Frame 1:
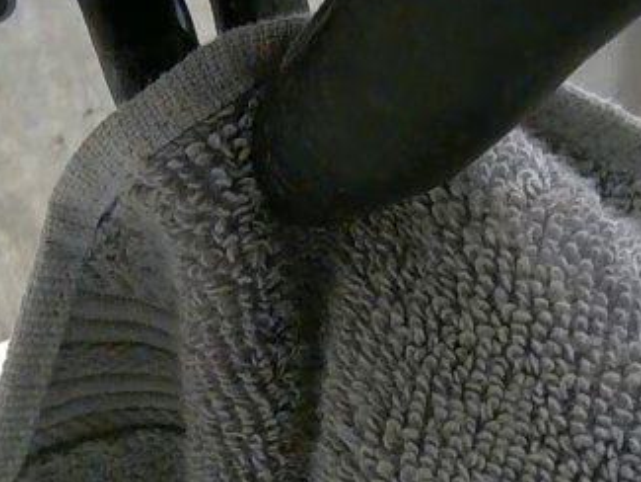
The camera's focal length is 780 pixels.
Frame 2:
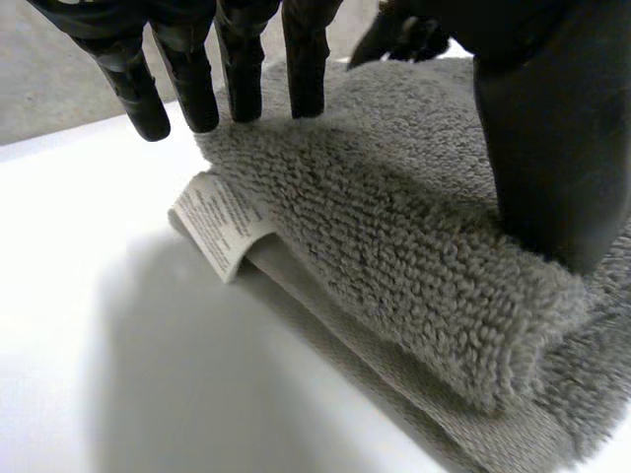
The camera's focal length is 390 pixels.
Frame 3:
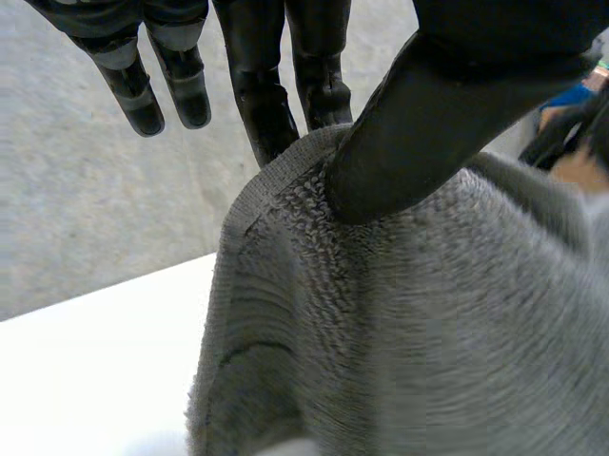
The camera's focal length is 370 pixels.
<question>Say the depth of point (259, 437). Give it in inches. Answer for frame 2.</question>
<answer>Maybe 6.9 inches.</answer>
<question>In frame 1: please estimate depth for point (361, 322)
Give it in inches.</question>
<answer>Approximately 4.1 inches.</answer>
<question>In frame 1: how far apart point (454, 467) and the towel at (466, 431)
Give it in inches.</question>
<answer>0.2 inches</answer>
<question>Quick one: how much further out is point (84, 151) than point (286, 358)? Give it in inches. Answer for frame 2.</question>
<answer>by 7.9 inches</answer>
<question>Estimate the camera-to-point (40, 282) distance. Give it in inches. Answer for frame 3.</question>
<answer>The depth is 22.7 inches.</answer>
